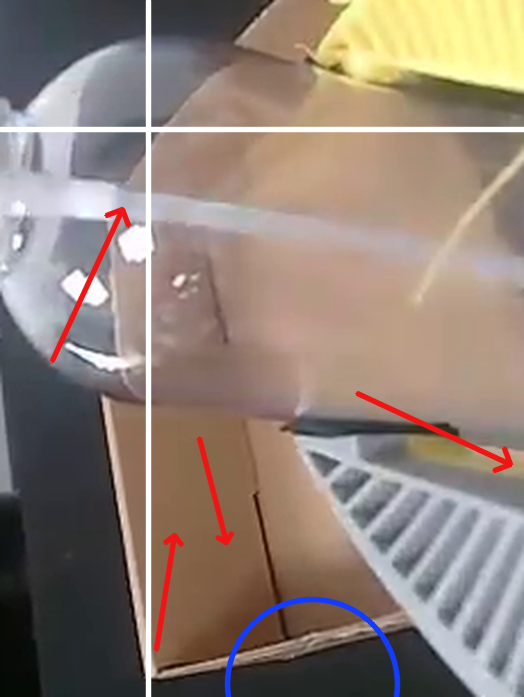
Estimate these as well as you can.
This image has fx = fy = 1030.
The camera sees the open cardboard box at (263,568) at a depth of 35.0 cm.
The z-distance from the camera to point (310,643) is 30.0 cm.
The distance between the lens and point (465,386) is 11.6 cm.
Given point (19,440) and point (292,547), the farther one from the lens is point (19,440).
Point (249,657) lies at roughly 30.7 cm from the camera.
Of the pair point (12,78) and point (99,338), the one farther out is point (12,78).
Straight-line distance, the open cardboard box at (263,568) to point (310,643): 5.3 cm.
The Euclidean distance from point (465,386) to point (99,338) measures 4.0 cm.
